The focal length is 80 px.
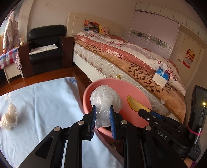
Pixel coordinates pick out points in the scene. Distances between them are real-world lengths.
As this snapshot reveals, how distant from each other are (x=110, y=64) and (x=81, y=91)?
515mm

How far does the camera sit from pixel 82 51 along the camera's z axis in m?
0.965

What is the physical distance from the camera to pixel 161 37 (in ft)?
5.443

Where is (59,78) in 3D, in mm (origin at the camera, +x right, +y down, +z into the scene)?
(-166, -34, 268)

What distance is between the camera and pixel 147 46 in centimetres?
217.9

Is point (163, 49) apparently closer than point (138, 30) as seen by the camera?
Yes

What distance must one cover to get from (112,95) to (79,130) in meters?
0.076

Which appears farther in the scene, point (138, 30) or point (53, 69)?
point (138, 30)

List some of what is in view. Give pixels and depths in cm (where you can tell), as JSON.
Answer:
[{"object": "whitish foam net", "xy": [9, 117]}, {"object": "black armchair", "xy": [47, 47], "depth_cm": 93.9}, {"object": "light blue cloth", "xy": [45, 103], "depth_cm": 19.6}, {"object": "bed", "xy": [129, 61], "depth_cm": 60.9}, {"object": "blue tissue box", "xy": [161, 76], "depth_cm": 40.0}, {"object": "crumpled clear plastic bag", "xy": [105, 101]}]

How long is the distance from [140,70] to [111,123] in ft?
1.761

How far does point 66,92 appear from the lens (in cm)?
23.7

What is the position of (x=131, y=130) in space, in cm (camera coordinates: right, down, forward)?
(2.8, 4.1, 6.6)

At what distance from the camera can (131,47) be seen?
651mm

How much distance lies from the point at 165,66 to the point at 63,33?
1.809 meters

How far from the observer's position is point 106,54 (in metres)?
0.696

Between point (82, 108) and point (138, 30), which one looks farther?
point (138, 30)

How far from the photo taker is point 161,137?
5.0 centimetres

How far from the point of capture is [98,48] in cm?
78.0
